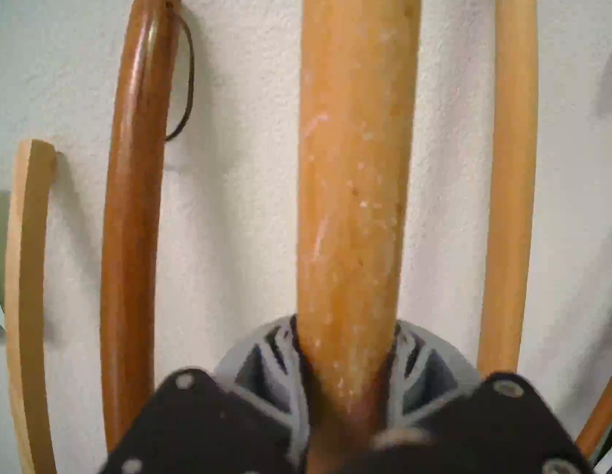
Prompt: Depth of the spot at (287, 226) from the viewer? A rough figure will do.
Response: ~30 centimeters

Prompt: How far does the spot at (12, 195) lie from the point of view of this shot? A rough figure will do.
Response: ~22 centimeters

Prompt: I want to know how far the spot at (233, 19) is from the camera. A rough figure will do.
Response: ~23 centimeters

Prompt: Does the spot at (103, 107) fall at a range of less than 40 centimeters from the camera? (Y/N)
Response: Y

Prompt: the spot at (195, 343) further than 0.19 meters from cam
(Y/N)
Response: Y

